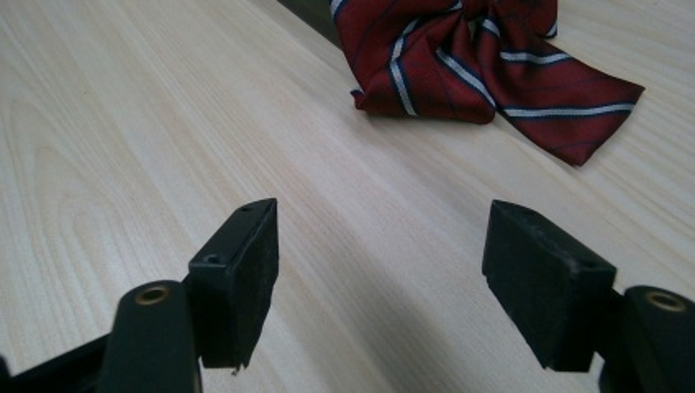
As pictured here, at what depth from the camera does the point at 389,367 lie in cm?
13.1

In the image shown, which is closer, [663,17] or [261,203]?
[261,203]

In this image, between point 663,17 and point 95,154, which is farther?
point 663,17

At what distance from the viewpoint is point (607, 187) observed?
0.16 metres

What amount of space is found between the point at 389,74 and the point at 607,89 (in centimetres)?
10.9

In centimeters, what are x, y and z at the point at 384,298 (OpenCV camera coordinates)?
(1.5, 4.1, 14.2)

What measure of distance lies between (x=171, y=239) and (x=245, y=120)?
7.0 cm

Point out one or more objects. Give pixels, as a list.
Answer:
- striped red bow tie [484, 56]

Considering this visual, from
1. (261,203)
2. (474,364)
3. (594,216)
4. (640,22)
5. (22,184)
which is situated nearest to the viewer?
(261,203)

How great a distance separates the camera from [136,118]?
0.623 ft

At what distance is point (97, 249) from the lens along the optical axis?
158 millimetres

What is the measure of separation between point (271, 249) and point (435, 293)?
7.8 centimetres

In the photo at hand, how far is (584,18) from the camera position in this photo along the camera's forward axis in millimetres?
206

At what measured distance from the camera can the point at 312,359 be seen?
13.4 cm

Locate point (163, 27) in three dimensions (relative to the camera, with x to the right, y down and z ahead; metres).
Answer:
(-0.116, -0.107, 0.222)

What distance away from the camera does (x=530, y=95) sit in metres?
0.18

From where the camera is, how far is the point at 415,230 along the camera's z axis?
0.505ft

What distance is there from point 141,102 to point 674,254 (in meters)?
0.26
